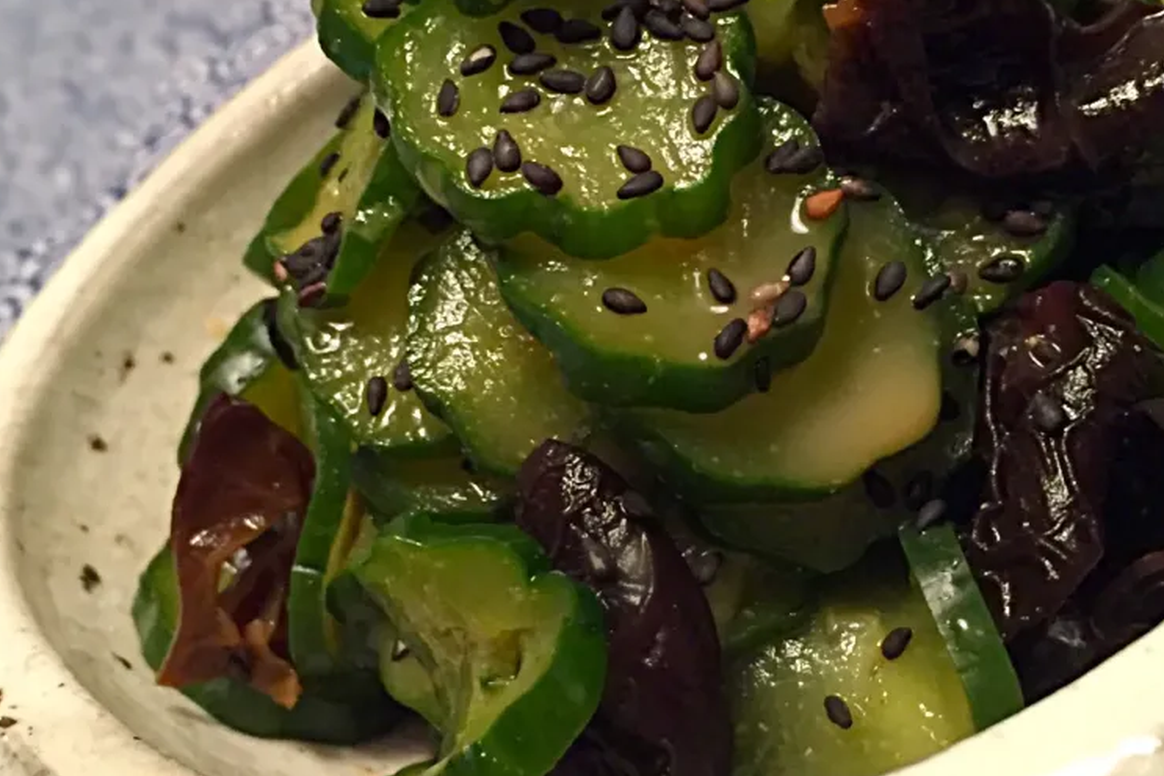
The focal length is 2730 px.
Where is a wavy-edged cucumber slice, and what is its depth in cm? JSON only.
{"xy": [575, 135], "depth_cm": 21.8}
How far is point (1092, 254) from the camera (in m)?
0.231
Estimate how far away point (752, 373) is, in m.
0.211
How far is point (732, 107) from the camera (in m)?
0.216
